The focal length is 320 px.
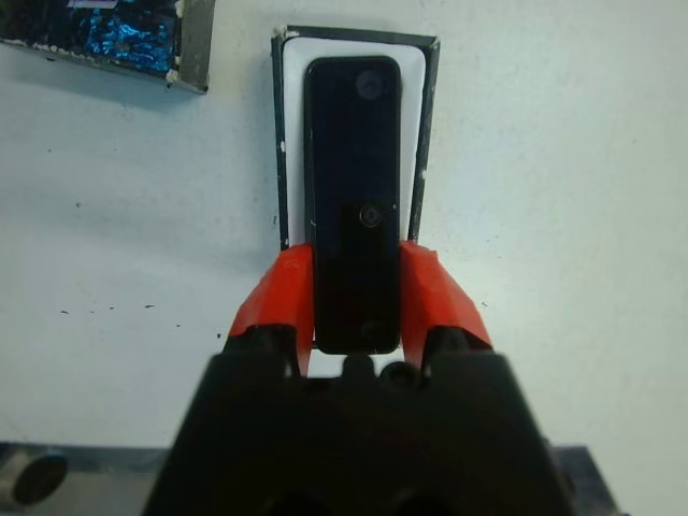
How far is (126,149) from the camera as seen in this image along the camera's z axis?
0.379 ft

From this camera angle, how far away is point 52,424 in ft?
0.513

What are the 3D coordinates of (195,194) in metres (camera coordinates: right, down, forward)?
(-0.061, -0.032, 0.123)

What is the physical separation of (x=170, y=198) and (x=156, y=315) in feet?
0.172

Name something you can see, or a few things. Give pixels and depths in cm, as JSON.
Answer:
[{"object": "box", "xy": [421, 129], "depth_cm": 10.1}]

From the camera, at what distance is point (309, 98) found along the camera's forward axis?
0.095m

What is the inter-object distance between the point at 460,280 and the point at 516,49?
8.9 centimetres

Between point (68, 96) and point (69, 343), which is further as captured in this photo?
point (69, 343)

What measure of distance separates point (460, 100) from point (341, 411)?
0.386 feet

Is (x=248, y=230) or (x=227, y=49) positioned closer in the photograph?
(x=227, y=49)

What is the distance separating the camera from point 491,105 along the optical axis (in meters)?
0.120

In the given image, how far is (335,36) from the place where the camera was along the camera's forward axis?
91mm

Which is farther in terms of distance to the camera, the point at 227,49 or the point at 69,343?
the point at 69,343

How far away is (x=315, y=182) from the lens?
0.102m

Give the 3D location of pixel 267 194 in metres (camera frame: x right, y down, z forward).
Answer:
(-0.034, -0.033, 0.125)

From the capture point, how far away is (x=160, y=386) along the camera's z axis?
15.4 cm

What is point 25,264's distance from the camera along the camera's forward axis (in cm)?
12.7

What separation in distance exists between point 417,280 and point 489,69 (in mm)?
85
